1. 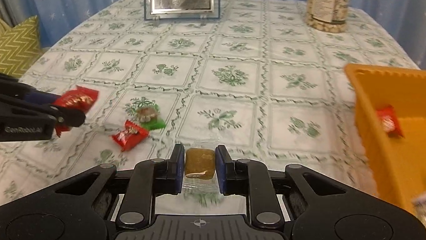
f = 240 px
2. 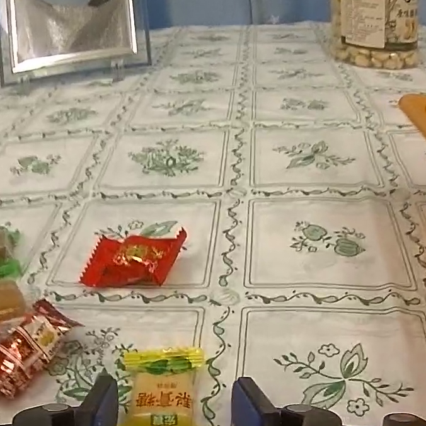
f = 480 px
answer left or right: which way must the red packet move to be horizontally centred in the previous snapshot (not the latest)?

Right.

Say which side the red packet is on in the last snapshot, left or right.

Left.

